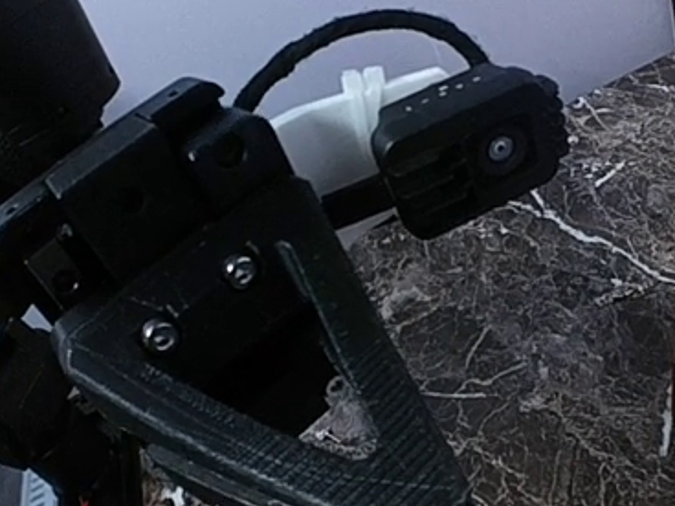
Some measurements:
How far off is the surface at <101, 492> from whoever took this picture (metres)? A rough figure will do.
0.44 m.
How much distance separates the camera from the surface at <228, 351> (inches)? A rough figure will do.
5 in.
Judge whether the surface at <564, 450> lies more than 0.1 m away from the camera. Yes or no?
Yes.
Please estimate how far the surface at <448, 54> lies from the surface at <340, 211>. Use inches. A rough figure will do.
19 in.
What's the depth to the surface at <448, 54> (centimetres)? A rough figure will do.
60 cm.
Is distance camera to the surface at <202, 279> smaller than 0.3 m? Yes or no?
Yes.
